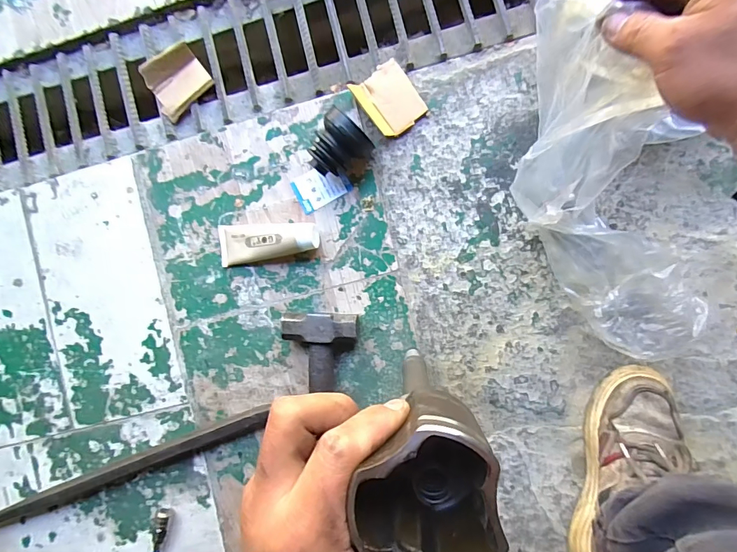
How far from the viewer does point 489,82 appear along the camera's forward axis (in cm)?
61.0

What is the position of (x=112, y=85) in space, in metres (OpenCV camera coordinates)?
(-0.409, -0.304, 0.671)

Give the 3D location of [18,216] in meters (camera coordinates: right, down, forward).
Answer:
(-0.551, -0.094, 0.663)

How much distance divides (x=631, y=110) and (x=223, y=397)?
2.039 feet

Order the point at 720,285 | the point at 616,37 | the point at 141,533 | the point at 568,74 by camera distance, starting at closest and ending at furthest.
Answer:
the point at 616,37 < the point at 568,74 < the point at 720,285 < the point at 141,533

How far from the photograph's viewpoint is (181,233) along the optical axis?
644mm

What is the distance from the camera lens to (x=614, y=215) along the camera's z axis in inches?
23.44

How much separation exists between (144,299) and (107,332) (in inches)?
3.41

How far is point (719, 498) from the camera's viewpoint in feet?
1.044

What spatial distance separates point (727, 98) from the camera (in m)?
0.254

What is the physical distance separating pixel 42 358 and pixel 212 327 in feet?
0.933

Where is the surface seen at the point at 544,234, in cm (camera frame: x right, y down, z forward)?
(24.9, -5.9, 59.5)

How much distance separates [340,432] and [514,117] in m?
0.553

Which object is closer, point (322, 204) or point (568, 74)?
point (568, 74)

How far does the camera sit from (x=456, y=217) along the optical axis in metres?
0.608

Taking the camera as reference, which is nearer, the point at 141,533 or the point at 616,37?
the point at 616,37

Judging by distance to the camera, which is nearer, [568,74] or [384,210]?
[568,74]

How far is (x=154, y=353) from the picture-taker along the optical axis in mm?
644

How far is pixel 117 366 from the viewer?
653 mm

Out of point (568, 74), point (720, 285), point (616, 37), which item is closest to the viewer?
point (616, 37)

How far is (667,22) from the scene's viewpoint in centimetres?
26.5

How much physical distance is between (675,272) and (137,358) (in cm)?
75.0

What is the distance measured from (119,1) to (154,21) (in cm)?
5.8
